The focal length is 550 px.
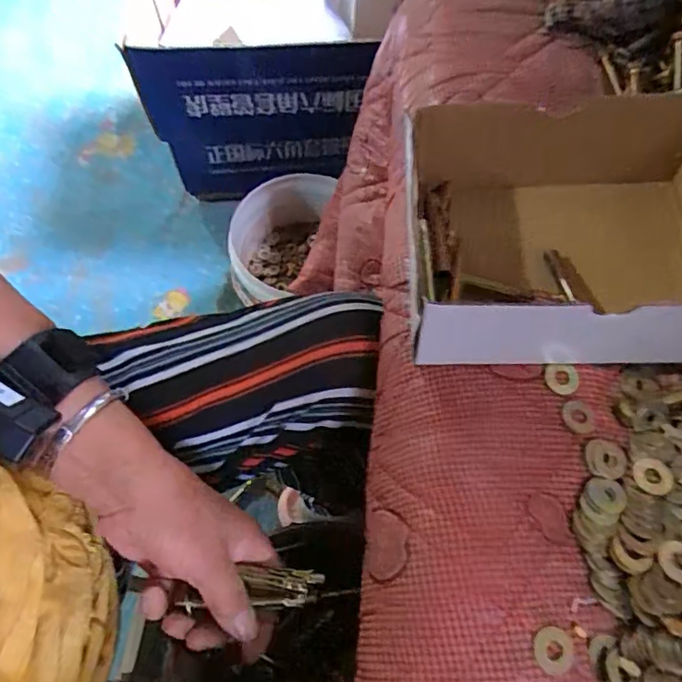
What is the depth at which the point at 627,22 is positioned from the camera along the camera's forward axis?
407mm

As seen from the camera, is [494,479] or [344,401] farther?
[344,401]

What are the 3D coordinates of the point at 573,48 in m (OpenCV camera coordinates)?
(0.183, -0.231, 0.431)

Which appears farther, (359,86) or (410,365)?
(359,86)

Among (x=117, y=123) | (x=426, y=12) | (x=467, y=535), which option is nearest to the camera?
(x=467, y=535)

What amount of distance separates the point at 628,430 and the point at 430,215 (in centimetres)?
17.2

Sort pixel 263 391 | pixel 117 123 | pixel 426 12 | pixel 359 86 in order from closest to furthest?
pixel 263 391 → pixel 426 12 → pixel 359 86 → pixel 117 123

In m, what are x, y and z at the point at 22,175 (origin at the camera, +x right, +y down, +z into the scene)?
(-0.606, -0.316, 1.039)

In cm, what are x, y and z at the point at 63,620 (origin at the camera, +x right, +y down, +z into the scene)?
(-14.1, 14.2, 27.8)

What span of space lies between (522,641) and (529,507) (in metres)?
0.061

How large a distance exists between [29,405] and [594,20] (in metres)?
0.466

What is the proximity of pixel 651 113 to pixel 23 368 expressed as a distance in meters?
0.375

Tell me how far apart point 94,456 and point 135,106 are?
1051 millimetres

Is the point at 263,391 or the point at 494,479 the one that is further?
the point at 263,391

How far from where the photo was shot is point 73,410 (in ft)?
0.971

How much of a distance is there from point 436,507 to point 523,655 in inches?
2.93

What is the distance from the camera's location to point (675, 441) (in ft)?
0.981

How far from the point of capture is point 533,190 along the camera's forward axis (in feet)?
1.167

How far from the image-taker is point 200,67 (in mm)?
709

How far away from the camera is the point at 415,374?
1.046 ft

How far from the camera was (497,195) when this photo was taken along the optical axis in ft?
1.174

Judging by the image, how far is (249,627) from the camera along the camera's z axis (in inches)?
12.46

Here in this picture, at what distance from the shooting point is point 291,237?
2.944ft
